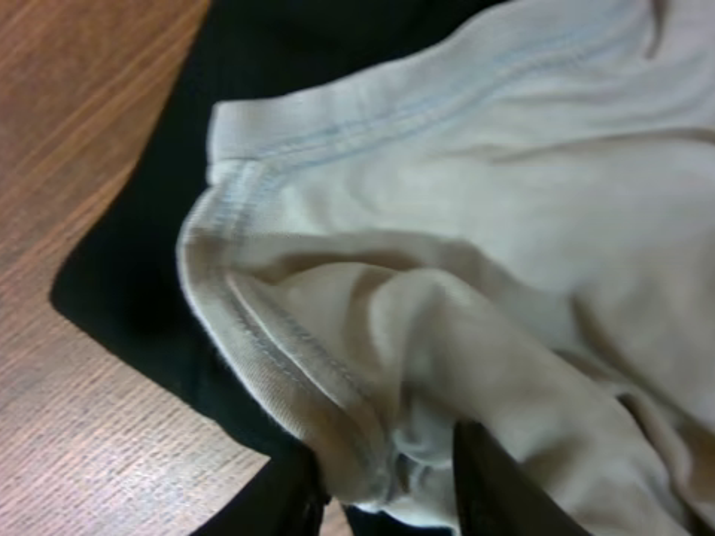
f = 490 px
Between the black garment @ (145, 283) and the surface at (340, 218), the one that lies farther from the camera is the black garment @ (145, 283).
The cream T-shirt @ (593, 224) lies at roughly 4.1 inches from the camera.
The surface at (179, 139) lies at roughly 6.1 inches from the camera.
Measured from the camera, the surface at (109, 310) is 5.9 inches away.
Relative to the camera, the surface at (72, 198) sits at a depth of 6.7 inches.
From the lens, the surface at (188, 384) is about 5.5 inches away.
The depth of the surface at (91, 384) is 6.5 inches.
